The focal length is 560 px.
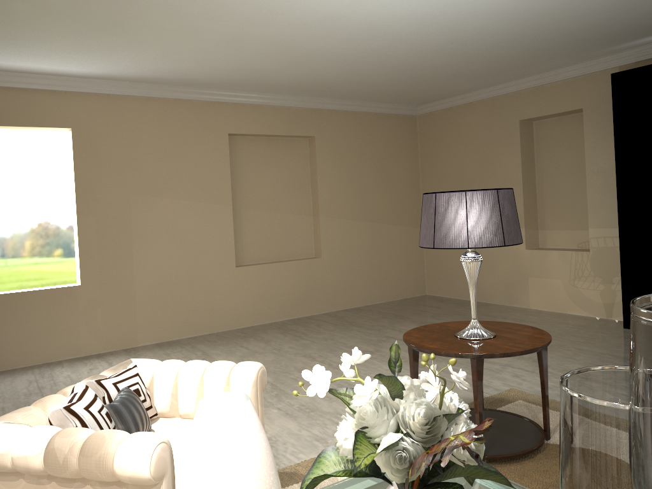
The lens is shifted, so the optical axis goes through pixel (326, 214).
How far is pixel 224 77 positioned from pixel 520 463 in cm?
393

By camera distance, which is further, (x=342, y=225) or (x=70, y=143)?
(x=342, y=225)

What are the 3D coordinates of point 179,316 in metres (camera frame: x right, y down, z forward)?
(-1.37, 0.95, 5.28)

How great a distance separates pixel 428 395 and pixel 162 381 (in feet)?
4.45

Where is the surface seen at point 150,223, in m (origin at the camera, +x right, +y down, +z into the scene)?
(-1.60, 0.08, 5.15)

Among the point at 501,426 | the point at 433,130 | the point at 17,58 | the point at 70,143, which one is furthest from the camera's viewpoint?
the point at 433,130

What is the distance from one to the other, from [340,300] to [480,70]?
112 inches

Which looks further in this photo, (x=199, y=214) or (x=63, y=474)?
(x=199, y=214)

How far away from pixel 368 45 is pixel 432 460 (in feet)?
11.6

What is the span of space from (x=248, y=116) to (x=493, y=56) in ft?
7.97

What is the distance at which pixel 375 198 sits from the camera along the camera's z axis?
6640mm

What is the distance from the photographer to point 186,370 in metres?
2.25

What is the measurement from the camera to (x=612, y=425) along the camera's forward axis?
2.88 ft

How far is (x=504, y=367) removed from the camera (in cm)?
382

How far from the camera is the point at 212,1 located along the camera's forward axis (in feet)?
10.7

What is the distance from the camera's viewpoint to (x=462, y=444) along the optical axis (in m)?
1.07

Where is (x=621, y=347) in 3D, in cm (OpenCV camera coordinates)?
(219, 98, 417)

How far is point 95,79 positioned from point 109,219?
1213mm

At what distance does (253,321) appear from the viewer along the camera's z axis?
18.7ft

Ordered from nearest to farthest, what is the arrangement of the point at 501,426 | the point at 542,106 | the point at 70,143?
the point at 501,426
the point at 70,143
the point at 542,106

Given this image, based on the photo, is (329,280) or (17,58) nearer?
(17,58)

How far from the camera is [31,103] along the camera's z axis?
4.63 meters

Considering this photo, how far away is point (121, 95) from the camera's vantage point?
5.03 m
